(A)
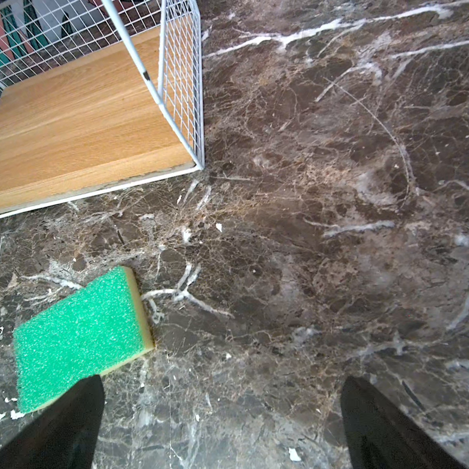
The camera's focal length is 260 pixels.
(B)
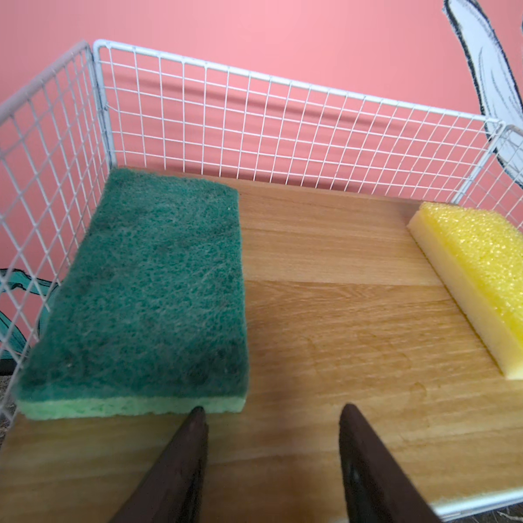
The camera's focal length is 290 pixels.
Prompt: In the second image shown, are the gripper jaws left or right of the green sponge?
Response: right

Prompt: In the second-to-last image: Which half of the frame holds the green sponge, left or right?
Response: left

